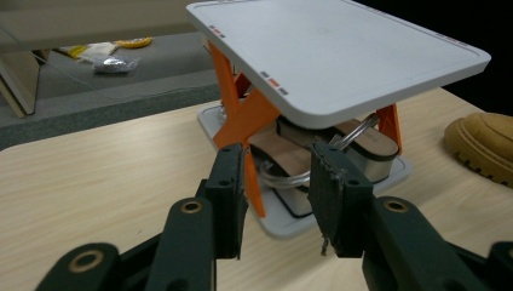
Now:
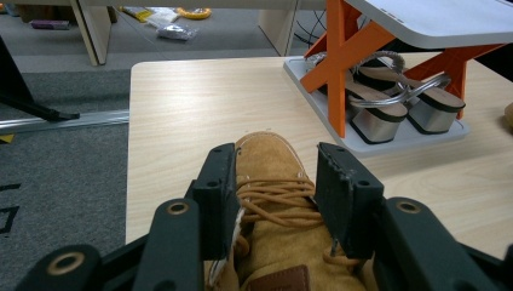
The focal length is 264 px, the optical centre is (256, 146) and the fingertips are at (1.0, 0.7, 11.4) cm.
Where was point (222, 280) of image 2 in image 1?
out of view
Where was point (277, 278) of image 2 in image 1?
out of view
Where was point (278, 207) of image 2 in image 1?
out of view
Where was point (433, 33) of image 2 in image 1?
[324, 109]
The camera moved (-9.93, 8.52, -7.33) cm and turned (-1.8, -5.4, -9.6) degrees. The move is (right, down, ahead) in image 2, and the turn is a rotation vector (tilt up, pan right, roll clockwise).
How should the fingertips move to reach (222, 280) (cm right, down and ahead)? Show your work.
Match in image 1: out of view, so can't triangulate
Depth ≈ 15.4 cm
Right of the camera = (x - centre x) · depth / focal length = (222 - 256) · 15.4 / 264 = -2.0 cm
Down from the camera = (y - centre y) · depth / focal length = (280 - 146) · 15.4 / 264 = 7.8 cm
From the fingertips = (right, down, depth) - fingertips = (-2.0, 7.8, 15.4) - (1.0, 0.7, 11.4) = (-3.0, 7.1, 4.0) cm
Would closing now pinch that exact spot? no
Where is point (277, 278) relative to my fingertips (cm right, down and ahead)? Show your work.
Match in image 1: out of view, so can't triangulate
Depth ≈ 14.9 cm
Right of the camera = (x - centre x) · depth / focal length = (277 - 256) · 14.9 / 264 = 1.2 cm
Down from the camera = (y - centre y) · depth / focal length = (278 - 146) · 14.9 / 264 = 7.5 cm
From the fingertips = (right, down, depth) - fingertips = (1.2, 7.5, 14.9) - (1.0, 0.7, 11.4) = (0.2, 6.8, 3.5) cm
Would closing now pinch that exact spot? no
